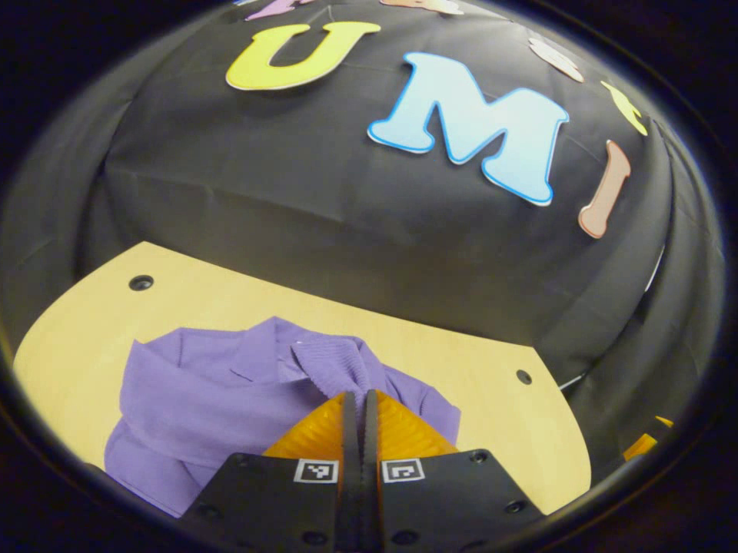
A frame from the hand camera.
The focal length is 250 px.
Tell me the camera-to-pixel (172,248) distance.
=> approximately 53 centimeters
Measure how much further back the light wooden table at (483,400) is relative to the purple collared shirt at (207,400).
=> approximately 17 centimeters
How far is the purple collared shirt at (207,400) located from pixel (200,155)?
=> approximately 60 centimeters
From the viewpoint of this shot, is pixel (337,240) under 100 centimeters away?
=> yep
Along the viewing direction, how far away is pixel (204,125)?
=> approximately 40 centimeters
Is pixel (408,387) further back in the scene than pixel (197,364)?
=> yep
